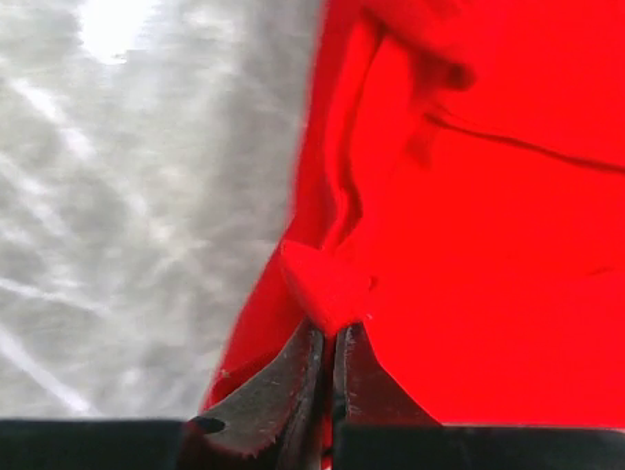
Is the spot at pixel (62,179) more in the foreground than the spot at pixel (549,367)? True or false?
True.

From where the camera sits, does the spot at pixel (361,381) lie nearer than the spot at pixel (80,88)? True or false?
True.

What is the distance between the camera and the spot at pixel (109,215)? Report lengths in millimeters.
236

